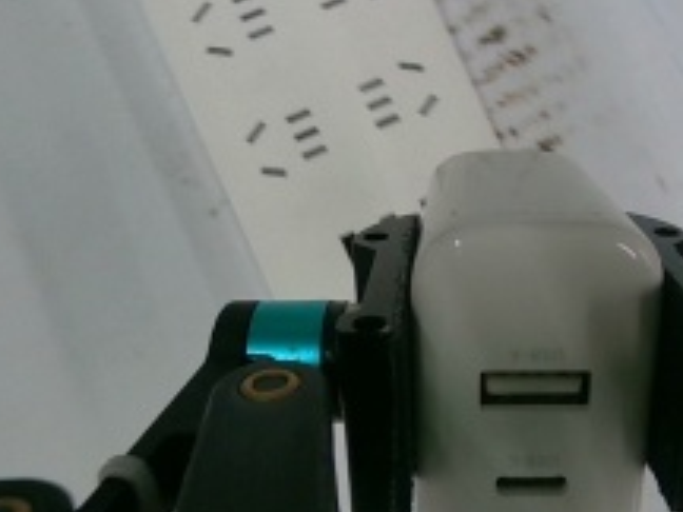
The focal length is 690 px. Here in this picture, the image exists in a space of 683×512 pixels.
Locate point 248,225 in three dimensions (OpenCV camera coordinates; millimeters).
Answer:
(-28, -9, 224)

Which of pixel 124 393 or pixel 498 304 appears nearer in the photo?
pixel 498 304

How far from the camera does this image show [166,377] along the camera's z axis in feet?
0.825

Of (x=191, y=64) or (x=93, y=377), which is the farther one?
(x=93, y=377)

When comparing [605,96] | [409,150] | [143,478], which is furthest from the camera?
[605,96]

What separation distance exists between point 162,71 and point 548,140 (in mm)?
141

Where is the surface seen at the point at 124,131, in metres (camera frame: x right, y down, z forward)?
(-0.074, -0.044, 0.257)

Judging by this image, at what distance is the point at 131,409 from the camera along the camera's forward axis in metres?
0.252

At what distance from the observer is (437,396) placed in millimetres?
87

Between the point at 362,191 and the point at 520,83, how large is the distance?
78 millimetres

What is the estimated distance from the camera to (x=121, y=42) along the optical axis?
0.259 meters

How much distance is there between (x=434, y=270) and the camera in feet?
0.274

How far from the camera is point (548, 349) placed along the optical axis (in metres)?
0.083

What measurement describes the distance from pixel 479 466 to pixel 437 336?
0.019m

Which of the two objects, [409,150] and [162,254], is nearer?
[409,150]

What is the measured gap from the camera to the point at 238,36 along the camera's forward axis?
22.7cm

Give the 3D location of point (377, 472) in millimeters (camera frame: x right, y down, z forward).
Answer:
(5, 27, 84)

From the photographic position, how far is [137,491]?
2.83 inches

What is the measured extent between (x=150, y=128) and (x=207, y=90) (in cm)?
3.9

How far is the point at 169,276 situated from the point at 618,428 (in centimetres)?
19.4

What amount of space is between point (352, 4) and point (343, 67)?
21 millimetres

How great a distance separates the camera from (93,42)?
25.9cm

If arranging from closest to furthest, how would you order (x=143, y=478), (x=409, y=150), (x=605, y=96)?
(x=143, y=478) → (x=409, y=150) → (x=605, y=96)
